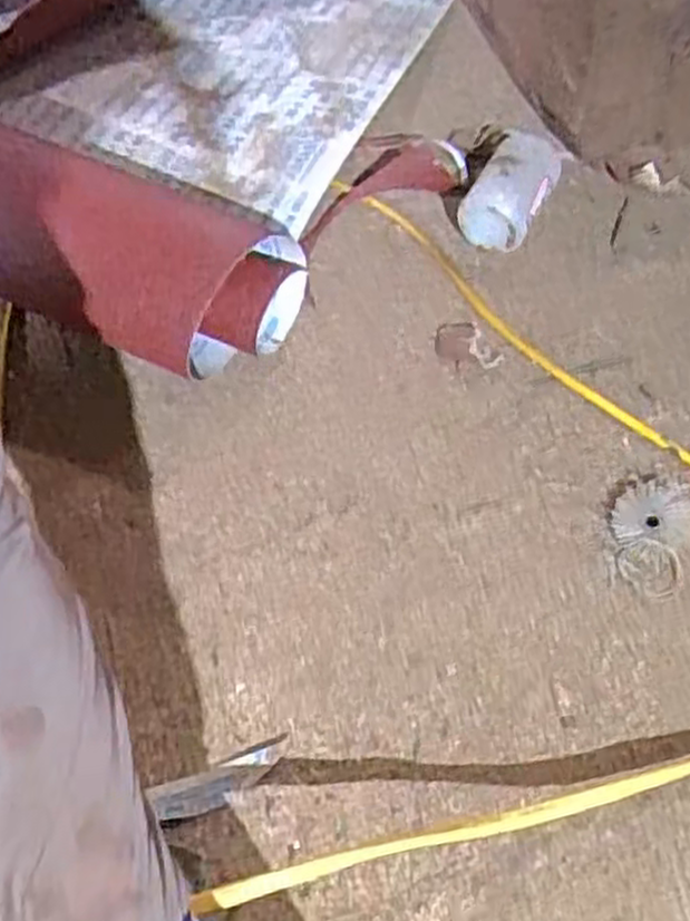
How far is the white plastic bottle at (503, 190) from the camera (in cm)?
67.3
